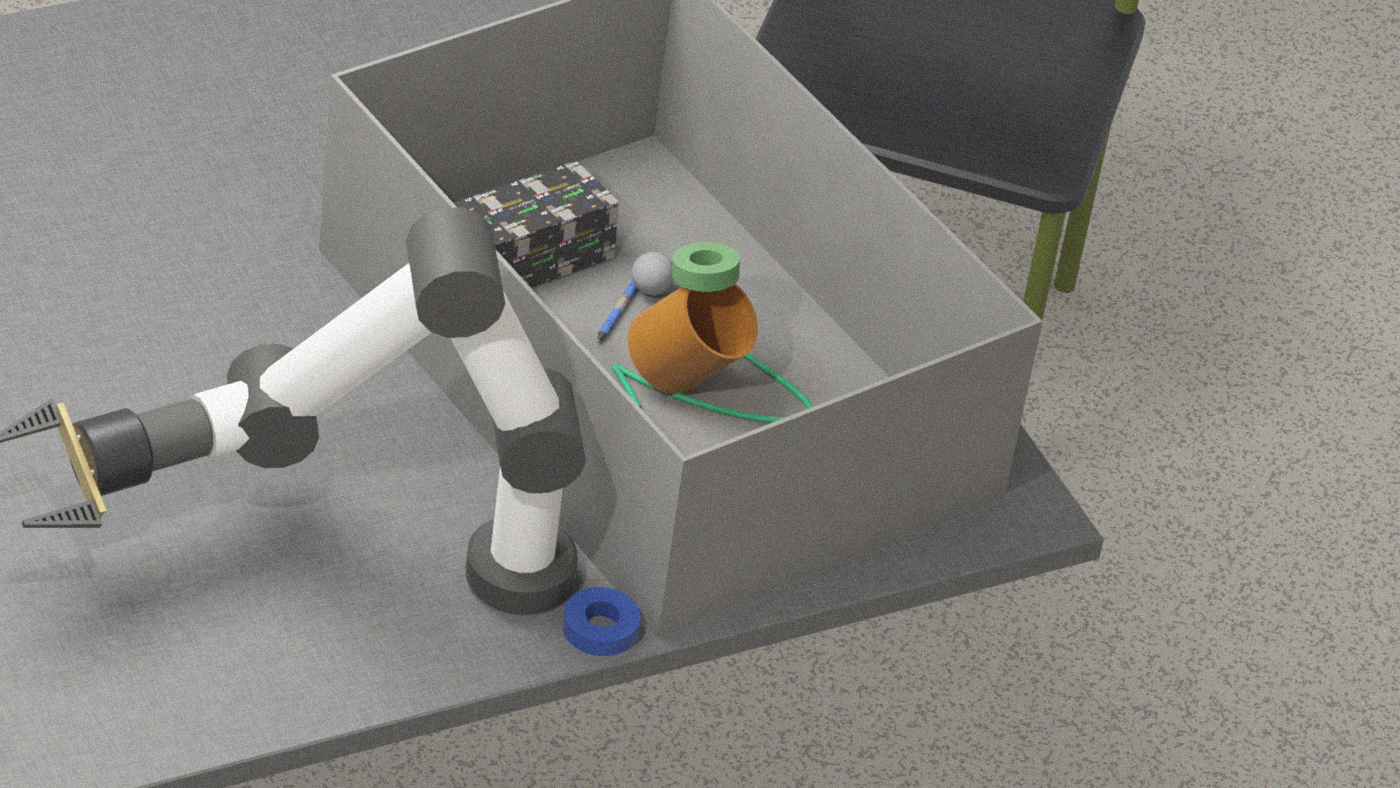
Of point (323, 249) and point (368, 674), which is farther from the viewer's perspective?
point (323, 249)

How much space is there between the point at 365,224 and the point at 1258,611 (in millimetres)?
1555

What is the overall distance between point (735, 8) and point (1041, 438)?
0.914 m

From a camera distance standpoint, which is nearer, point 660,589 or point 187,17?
point 660,589

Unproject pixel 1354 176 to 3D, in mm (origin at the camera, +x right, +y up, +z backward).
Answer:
(891, 296, -5961)

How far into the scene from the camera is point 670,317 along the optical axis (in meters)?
4.130

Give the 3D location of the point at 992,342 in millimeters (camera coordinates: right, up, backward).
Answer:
(266, 47, -3984)

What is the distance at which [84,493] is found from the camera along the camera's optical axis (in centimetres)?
385.8

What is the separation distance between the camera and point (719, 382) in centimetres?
422.5

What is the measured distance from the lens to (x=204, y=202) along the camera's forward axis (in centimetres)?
434.1

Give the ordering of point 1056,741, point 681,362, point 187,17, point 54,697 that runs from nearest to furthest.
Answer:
point 54,697 < point 681,362 < point 187,17 < point 1056,741

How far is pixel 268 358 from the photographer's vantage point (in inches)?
154.82

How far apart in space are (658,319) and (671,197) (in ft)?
0.996

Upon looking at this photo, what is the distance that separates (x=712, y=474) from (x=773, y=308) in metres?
0.486

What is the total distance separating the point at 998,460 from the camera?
411.4 centimetres

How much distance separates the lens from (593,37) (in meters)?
4.341

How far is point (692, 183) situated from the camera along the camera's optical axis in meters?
4.442
